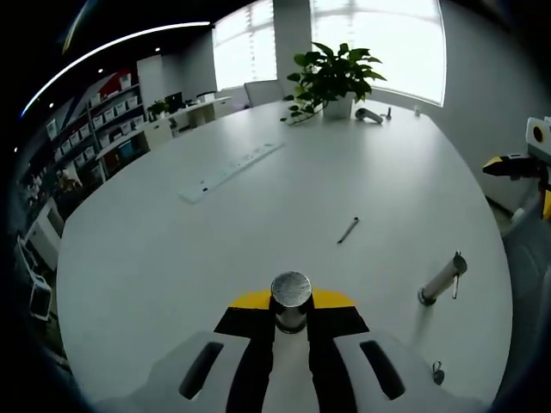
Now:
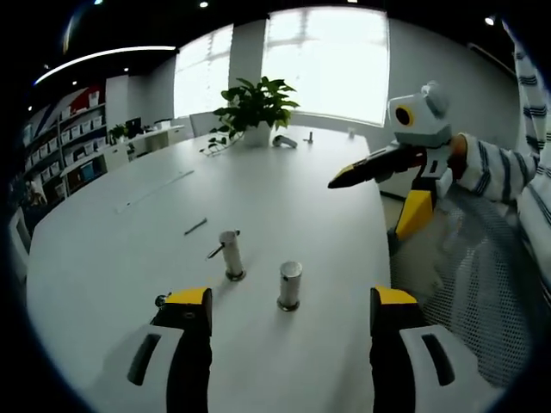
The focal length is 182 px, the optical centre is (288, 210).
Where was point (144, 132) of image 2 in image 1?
[186, 106]
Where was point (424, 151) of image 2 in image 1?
moved
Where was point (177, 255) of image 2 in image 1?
[343, 281]
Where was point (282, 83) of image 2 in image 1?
[366, 53]
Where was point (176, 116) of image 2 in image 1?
[220, 88]
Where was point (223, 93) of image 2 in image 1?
[297, 59]
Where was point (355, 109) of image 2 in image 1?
[414, 85]
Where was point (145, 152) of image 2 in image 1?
[189, 126]
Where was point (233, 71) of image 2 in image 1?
[280, 42]
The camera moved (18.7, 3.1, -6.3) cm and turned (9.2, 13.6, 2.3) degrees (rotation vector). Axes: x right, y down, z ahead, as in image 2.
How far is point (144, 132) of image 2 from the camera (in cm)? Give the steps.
In image 1: (186, 106)
Lens distortion: too large to triangulate
Depth by eye ~ 239.7 cm
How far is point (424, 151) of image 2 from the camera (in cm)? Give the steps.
In image 1: it moved, so can't triangulate
Depth by eye ~ 17.3 cm
